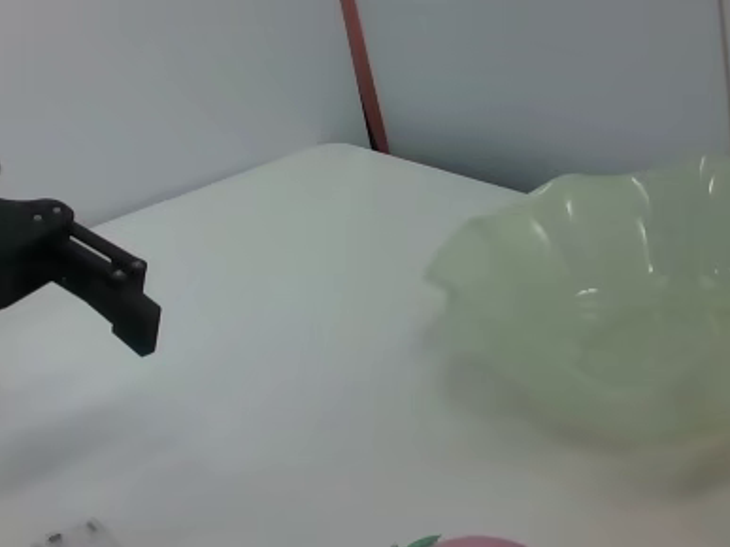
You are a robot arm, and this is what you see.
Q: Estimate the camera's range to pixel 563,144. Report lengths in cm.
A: 77.9
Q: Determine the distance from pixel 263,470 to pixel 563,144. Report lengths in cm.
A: 36.8
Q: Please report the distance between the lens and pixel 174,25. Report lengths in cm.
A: 89.1
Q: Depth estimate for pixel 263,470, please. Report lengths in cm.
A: 50.9
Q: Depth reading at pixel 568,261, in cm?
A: 59.0
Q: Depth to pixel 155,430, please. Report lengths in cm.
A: 56.2
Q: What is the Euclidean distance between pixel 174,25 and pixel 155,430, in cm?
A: 43.0
